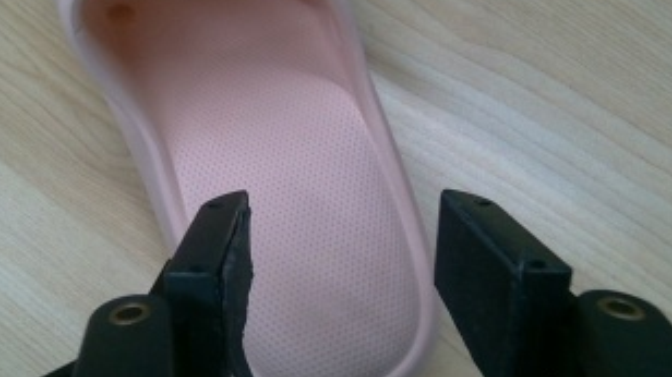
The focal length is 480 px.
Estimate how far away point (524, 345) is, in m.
0.074
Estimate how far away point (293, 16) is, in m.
0.186
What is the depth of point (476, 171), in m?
0.197
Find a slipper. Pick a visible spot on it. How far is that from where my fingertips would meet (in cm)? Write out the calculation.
Where the fingertips would meet: at (342, 221), depth ≈ 11.2 cm
Slipper: at (210, 29), depth ≈ 18.7 cm
Forward = object depth - fingertip depth = 18.7 - 11.2 = 7.5 cm
Right of the fingertips ≈ -4.6 cm
Down from the fingertips ≈ -7.2 cm
Straight-line distance = √(forward² + right² + down²) = √(7.5² + (-4.6)² + (-7.2)²) = 11.4 cm
